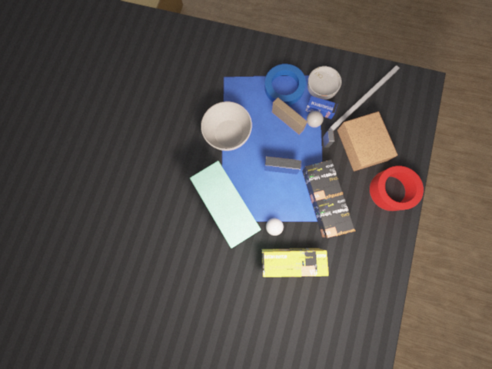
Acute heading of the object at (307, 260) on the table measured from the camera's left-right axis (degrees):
1
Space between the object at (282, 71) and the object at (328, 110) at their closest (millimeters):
24
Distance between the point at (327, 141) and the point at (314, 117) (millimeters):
71
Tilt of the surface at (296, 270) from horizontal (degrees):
0
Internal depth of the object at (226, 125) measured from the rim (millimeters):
56
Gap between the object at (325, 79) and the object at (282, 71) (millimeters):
8
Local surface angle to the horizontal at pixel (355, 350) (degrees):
0
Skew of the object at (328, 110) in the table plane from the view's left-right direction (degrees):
20
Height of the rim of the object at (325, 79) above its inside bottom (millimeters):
17
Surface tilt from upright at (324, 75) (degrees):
89
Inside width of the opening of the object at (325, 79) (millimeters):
85
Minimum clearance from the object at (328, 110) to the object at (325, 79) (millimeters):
14
